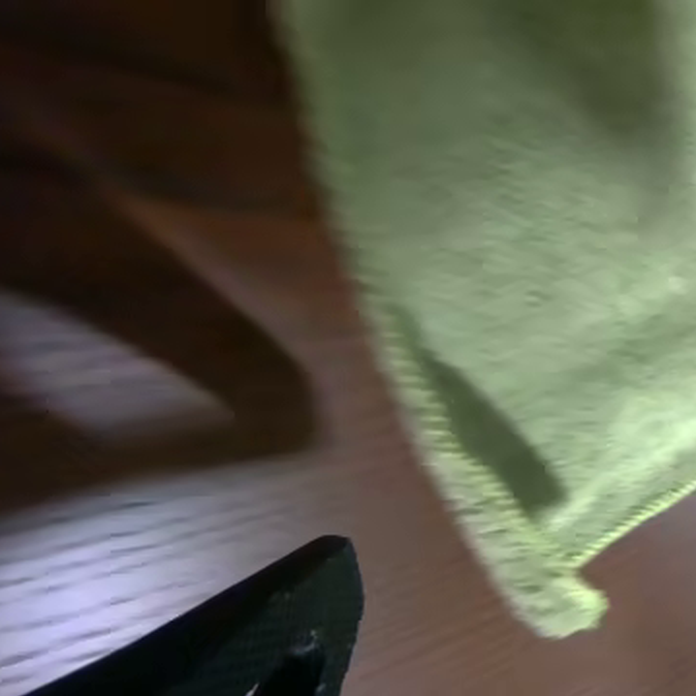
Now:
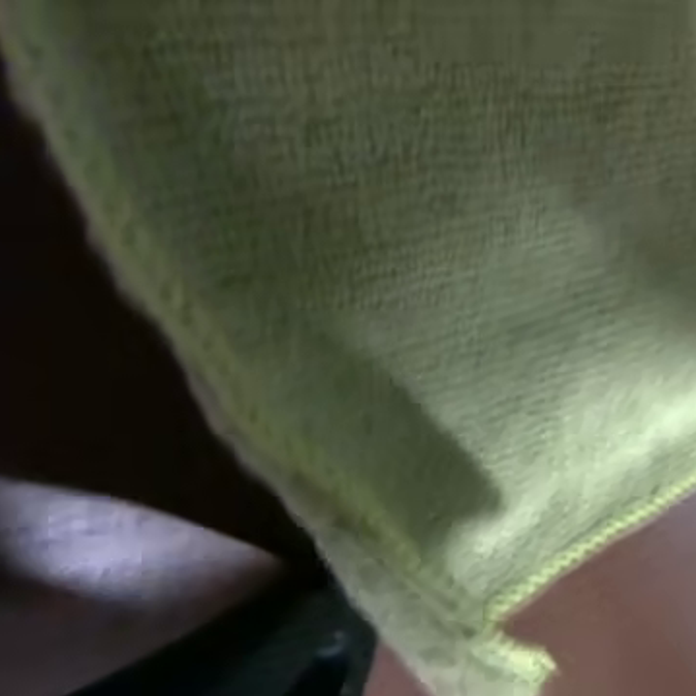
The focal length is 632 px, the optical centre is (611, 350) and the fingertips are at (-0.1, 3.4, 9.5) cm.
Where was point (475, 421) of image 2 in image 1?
[553, 438]
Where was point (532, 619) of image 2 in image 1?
[590, 575]
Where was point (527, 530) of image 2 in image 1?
[584, 515]
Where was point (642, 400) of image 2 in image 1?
[666, 421]
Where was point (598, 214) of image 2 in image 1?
[637, 295]
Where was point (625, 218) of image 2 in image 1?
[655, 296]
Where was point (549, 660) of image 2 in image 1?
[607, 601]
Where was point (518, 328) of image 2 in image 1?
[583, 374]
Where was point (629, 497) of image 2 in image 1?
[656, 492]
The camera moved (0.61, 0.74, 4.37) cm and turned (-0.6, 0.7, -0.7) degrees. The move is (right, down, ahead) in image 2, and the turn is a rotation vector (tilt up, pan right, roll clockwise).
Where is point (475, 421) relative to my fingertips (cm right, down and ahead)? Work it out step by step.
Same point in image 1: (553, 438)
Lens distortion: small
With the camera's turn undone = (553, 438) rotated by (0.6, -0.7, 0.7) degrees = (544, 431)
Parallax in x = 544 − 475 = 69 px
Pixels from centre = 544 − 611 = -67 px
Depth = (focal length × move right − pixels from centre × move ahead) / parallax = (632 × 0.61 − (-67) × 4.37) / 69 = (385.52 − (-292.79)) / 69 = 678.31 / 69 = 9.8 cm
Right of the camera = (x − centre x) × depth / focal length = (475 − 611) × 9.8 / 632 = -2.1 cm
Down from the camera = (y − centre y) × depth / focal length = (421 − 350) × 9.8 / 632 = 1.1 cm
Offset = (right, down, depth) − fingertips = (-2.1, 1.1, 9.8) − (-0.1, 3.4, 9.5) = (-2.0, -2.3, 0.3) cm
Is that point where the fingertips would close? no
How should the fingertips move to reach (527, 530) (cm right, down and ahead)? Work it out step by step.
Same point in image 1: (584, 515)
Lens distortion: small
With the camera's turn undone = (584, 515) rotated by (0.6, -0.7, 0.7) degrees = (574, 508)
Parallax in x = 574 − 527 = 47 px
Pixels from centre = 574 − 611 = -37 px
Depth = (focal length × move right − pixels from centre × move ahead) / parallax = (632 × 0.61 − (-37) × 4.37) / 47 = (385.52 − (-161.69)) / 47 = 547.21 / 47 = 11.6 cm
Right of the camera = (x − centre x) × depth / focal length = (527 − 611) × 11.6 / 632 = -1.5 cm
Down from the camera = (y − centre y) × depth / focal length = (530 − 350) × 11.6 / 632 = 3.3 cm
Offset = (right, down, depth) − fingertips = (-1.5, 3.3, 11.6) − (-0.1, 3.4, 9.5) = (-1.4, -0.1, 2.1) cm
Is that point where the fingertips would close? no
